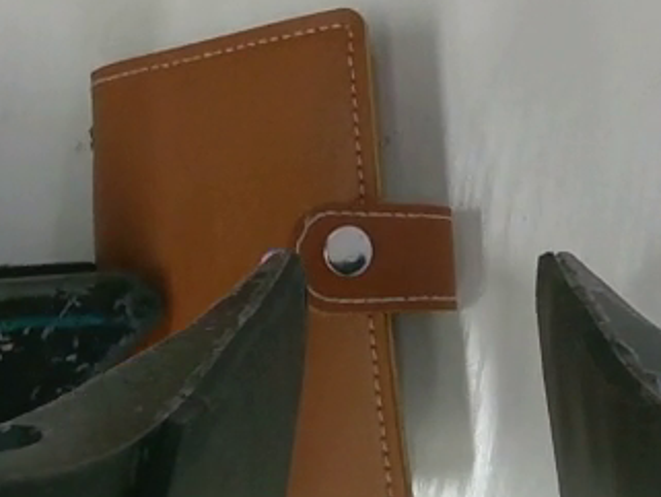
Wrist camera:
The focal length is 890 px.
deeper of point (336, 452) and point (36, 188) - point (36, 188)
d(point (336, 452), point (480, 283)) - 4.6 cm
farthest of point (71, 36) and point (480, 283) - point (71, 36)
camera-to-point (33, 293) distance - 18.4 cm
